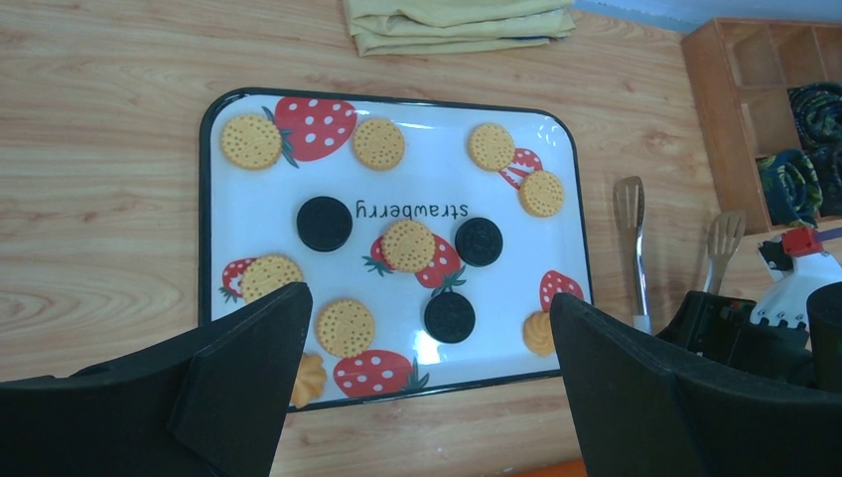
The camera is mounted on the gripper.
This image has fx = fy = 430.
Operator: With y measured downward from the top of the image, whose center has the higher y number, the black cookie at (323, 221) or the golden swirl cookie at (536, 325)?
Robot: the golden swirl cookie
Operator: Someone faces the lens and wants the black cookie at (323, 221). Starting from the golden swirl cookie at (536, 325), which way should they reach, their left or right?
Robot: right
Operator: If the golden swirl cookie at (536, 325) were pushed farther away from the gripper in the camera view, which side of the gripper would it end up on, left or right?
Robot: right
